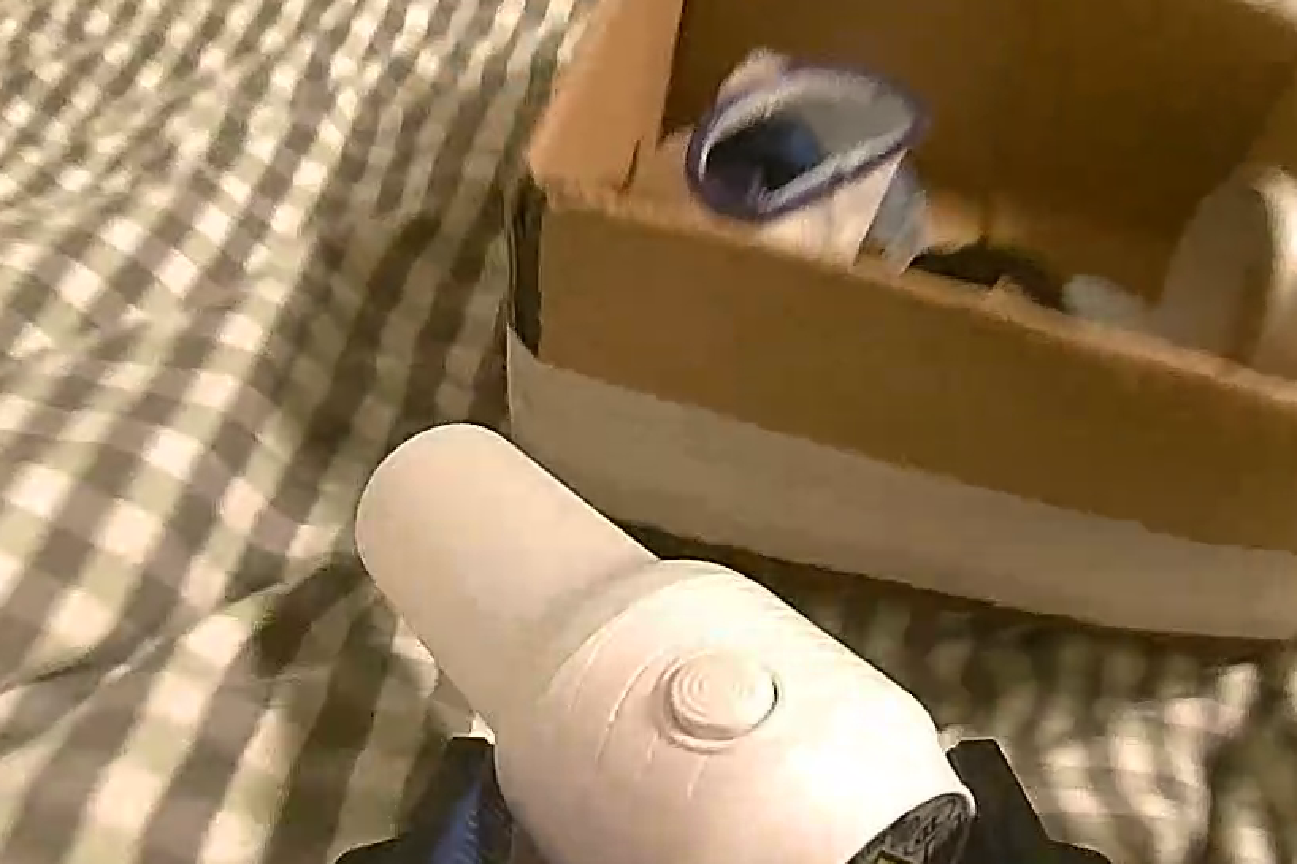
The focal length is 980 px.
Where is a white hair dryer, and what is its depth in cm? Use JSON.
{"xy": [736, 791], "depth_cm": 8.4}
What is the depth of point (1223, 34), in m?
0.265
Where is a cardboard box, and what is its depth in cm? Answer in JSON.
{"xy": [736, 392], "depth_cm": 17.4}
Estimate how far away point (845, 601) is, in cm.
23.3
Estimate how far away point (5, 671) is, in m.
0.115
